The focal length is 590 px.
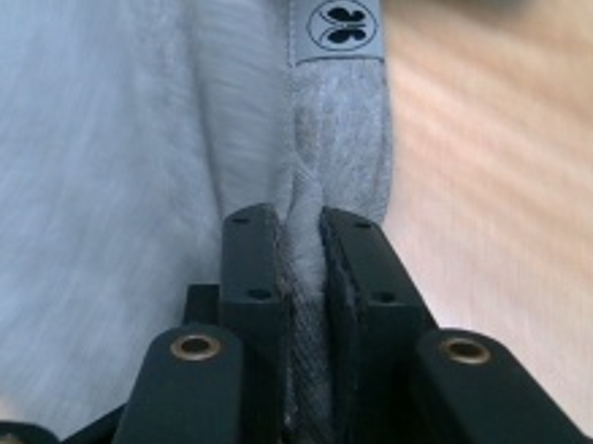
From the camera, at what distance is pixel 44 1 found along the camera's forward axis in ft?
0.42

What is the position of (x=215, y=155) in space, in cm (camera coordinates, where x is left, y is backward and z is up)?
(1.5, -10.8, 1.2)

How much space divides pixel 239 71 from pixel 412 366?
0.07 metres

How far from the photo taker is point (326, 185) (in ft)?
0.35

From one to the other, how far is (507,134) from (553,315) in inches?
1.73

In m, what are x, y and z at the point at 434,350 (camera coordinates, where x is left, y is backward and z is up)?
(-0.016, -0.071, -0.015)

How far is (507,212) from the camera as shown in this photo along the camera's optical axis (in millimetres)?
133

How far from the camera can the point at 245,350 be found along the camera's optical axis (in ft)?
0.25

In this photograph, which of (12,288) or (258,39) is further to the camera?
(258,39)

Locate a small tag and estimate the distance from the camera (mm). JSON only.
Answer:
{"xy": [339, 25], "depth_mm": 131}

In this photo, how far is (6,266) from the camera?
94mm

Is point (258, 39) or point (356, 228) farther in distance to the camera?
point (258, 39)

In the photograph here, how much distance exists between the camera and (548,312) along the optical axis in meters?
0.12

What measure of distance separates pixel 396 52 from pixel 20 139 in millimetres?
91

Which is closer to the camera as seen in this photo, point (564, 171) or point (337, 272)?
point (337, 272)

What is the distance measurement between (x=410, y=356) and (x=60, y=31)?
98 mm

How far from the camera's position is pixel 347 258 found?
0.281 feet

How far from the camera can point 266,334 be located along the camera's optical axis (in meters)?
0.07
